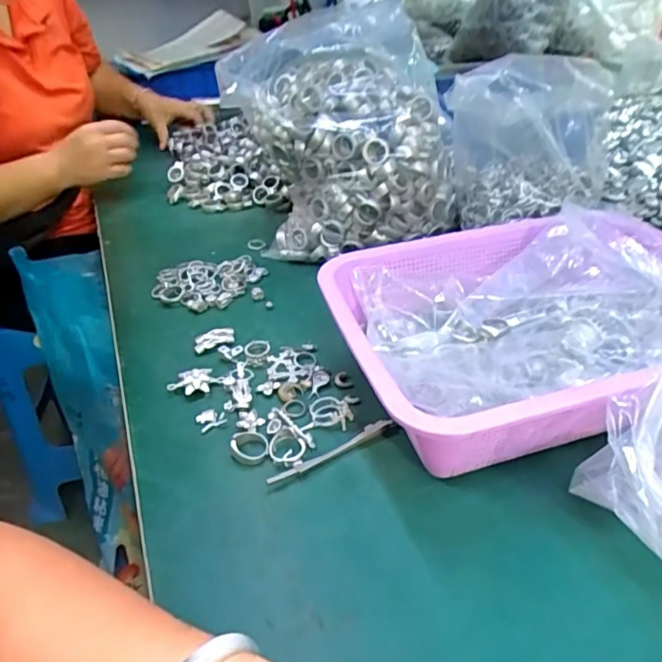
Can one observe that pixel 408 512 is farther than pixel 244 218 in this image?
No

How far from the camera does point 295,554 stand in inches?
12.96

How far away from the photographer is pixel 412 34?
576mm

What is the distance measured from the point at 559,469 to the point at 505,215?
29.4 cm

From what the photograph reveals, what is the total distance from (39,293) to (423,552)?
72.8cm

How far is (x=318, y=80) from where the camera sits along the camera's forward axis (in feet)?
1.95

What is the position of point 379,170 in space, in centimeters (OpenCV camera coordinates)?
(4.9, -16.1, 54.9)

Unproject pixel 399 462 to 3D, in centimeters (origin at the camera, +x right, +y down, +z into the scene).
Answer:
(4.9, 9.4, 38.7)

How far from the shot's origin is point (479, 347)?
0.43m

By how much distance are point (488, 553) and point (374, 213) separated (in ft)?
1.19

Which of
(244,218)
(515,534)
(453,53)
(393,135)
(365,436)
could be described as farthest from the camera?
(453,53)

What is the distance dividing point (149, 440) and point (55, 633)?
0.20 metres

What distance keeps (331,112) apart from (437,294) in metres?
0.23

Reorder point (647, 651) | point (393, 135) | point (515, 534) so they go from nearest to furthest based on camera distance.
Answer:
point (647, 651) → point (515, 534) → point (393, 135)

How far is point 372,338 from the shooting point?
41.9 cm

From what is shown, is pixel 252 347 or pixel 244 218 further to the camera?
pixel 244 218

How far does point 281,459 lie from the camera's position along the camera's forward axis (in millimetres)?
389

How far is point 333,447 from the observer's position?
39.9cm

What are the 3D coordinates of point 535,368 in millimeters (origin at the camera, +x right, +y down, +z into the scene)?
(146, 27, 389)

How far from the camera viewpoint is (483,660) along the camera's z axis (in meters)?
0.27

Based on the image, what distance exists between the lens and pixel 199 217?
0.78 m

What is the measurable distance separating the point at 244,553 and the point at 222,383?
15.7 cm

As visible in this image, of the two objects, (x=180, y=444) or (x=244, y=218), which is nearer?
(x=180, y=444)
